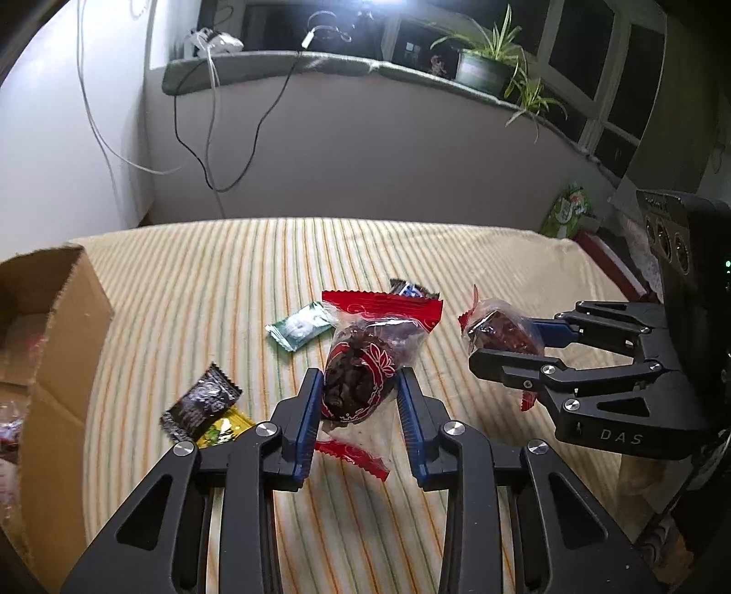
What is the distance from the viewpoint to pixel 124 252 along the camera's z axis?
0.660 ft

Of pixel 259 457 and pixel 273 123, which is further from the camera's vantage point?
pixel 273 123

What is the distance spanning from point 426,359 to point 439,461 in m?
0.122

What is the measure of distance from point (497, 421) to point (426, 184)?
612mm

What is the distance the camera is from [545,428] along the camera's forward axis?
161 millimetres

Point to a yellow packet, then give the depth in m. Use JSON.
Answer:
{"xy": [226, 427], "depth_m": 0.128}

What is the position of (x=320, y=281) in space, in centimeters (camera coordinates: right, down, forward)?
(-3.1, -1.8, 22.1)

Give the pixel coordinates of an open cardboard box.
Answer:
(50, 329)

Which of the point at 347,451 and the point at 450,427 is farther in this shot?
the point at 347,451

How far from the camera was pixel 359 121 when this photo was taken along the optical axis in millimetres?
495

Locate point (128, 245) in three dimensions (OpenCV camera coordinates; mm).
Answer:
(-234, -59, 208)

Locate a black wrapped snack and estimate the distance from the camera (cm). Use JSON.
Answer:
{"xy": [201, 402], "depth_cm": 13.0}

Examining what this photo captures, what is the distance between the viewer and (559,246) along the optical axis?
0.368m

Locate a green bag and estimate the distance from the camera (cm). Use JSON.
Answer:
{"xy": [567, 210], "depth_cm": 71.7}

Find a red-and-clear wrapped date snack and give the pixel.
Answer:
(361,370)

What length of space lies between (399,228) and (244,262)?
167mm

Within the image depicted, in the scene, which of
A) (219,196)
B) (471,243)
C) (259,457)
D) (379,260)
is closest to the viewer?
(259,457)

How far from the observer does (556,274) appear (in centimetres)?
31.0

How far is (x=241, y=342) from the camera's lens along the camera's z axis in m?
0.171

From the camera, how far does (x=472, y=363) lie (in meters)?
0.146

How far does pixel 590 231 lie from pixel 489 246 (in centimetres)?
81.2

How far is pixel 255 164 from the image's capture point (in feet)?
1.684

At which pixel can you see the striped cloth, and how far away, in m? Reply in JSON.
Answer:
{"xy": [229, 283], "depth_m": 0.201}
